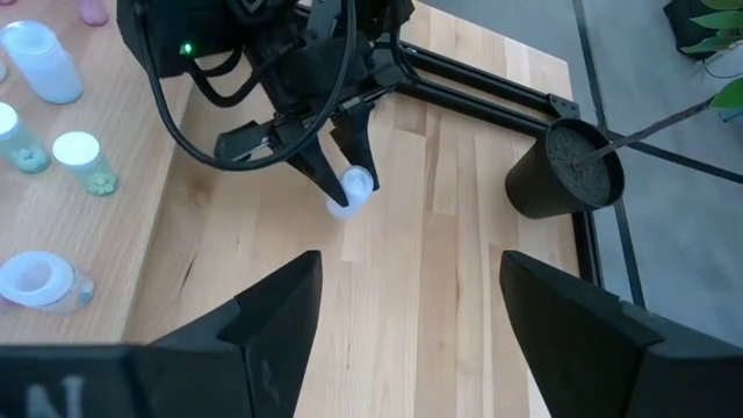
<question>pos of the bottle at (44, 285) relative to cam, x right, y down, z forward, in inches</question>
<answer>(-8.0, 1.9, 8.9)</answer>
